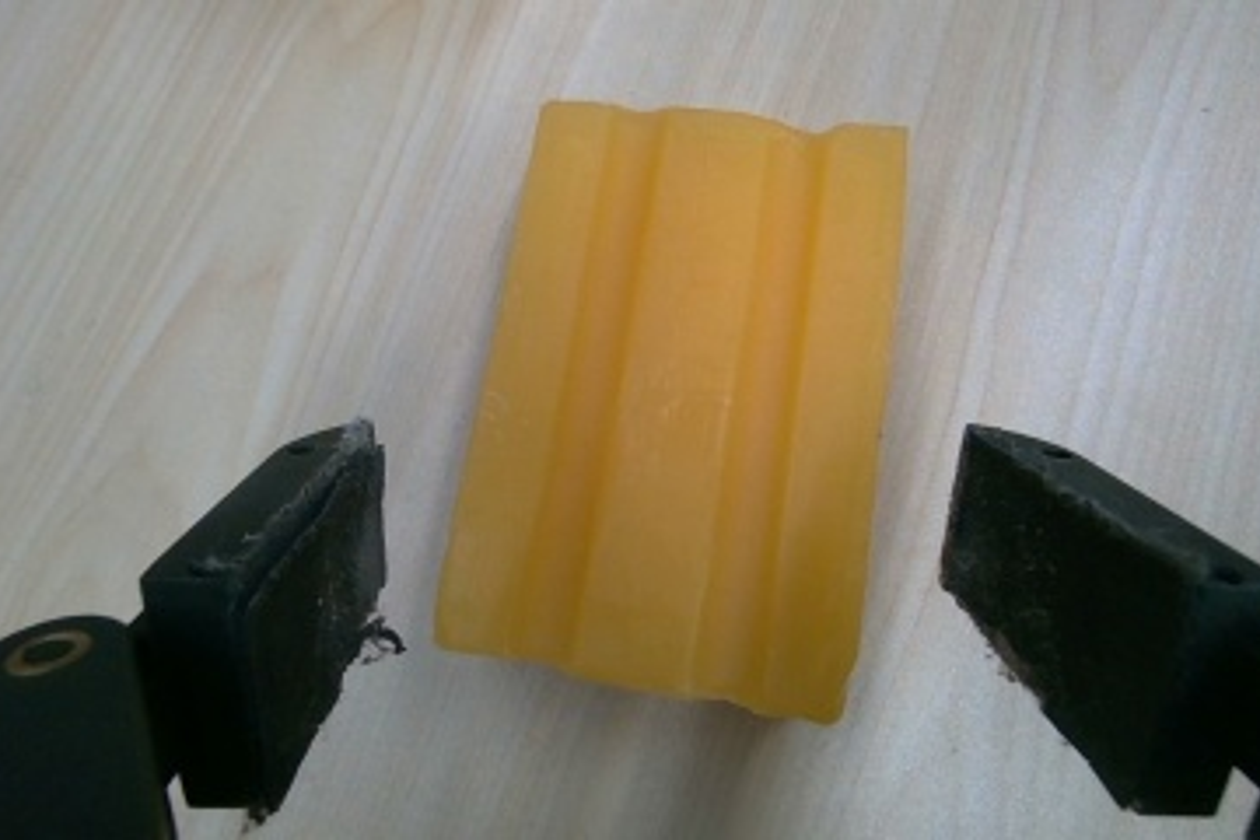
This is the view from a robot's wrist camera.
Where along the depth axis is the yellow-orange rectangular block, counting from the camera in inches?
roughly 5.2 inches
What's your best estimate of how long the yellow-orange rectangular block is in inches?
roughly 4.2 inches
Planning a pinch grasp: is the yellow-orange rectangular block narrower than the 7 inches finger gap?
yes
